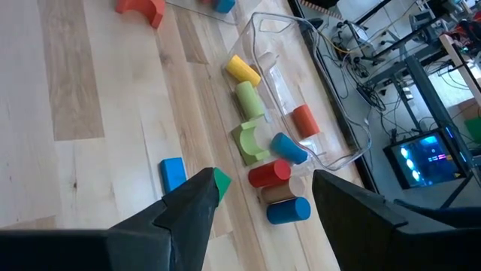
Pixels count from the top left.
A horizontal line sweeps down the photo from the top edge. Which of the yellow cylinder near column 237, row 68 or the red cylinder near column 271, row 174 does it touch first? -> the yellow cylinder
If a level laser beam moves downward across the image from its top, which of the yellow cylinder near column 237, row 68 or the red cylinder near column 271, row 174 does it cross first? -> the yellow cylinder
